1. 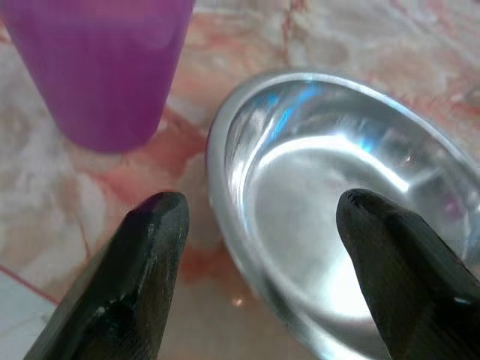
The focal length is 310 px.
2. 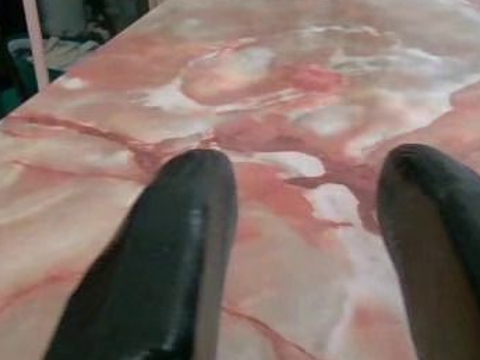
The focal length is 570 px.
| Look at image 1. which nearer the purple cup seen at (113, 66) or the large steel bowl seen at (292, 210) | The purple cup |
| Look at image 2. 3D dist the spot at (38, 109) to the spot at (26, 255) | 0.128 meters |
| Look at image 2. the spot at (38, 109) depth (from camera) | 0.320 meters |
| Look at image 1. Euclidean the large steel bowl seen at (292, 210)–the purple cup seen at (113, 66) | 0.112 meters |
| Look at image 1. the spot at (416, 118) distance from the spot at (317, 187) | 0.075 meters |
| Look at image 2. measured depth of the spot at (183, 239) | 0.070 meters |
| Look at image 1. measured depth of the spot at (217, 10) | 0.283 meters |
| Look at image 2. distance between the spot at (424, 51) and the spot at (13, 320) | 0.310 meters |
